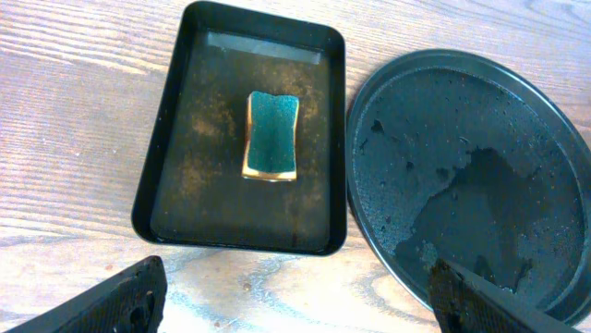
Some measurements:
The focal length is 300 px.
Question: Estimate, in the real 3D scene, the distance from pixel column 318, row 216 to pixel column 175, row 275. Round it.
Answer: 15 centimetres

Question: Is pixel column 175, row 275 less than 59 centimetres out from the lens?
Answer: yes

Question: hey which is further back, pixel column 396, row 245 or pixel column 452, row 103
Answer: pixel column 452, row 103

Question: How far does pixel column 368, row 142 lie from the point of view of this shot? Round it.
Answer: 36 centimetres

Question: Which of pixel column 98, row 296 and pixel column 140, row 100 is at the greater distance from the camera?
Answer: pixel column 140, row 100

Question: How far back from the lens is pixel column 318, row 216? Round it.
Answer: 31 centimetres

